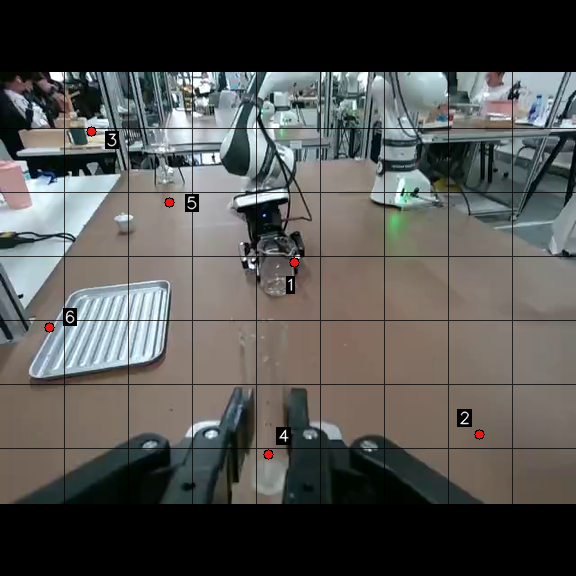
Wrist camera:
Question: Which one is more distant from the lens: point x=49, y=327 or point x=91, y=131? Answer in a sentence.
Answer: Given point x=49, y=327 and point x=91, y=131, the farther one from the lens is point x=91, y=131.

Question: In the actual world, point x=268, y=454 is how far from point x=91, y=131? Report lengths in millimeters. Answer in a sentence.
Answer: The vector from point x=268, y=454 to point x=91, y=131 has a length of 2988 mm.

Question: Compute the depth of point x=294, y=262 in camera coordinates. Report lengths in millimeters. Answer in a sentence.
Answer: The camera is separated from point x=294, y=262 by 734 mm.

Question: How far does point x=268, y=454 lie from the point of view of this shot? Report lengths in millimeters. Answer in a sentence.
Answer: The camera sees point x=268, y=454 at a depth of 141 mm.

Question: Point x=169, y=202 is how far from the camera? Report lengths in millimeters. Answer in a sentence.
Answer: Point x=169, y=202 lies at roughly 1234 mm from the camera.

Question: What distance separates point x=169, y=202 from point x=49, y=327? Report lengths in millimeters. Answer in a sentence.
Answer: Measured point to point, point x=169, y=202 and point x=49, y=327 are 716 mm apart.

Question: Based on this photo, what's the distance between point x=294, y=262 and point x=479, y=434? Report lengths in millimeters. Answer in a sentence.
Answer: From point x=294, y=262 to point x=479, y=434 it is 446 mm.

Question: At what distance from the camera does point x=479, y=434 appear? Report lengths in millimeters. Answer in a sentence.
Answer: The distance between the lens and point x=479, y=434 is 445 mm.

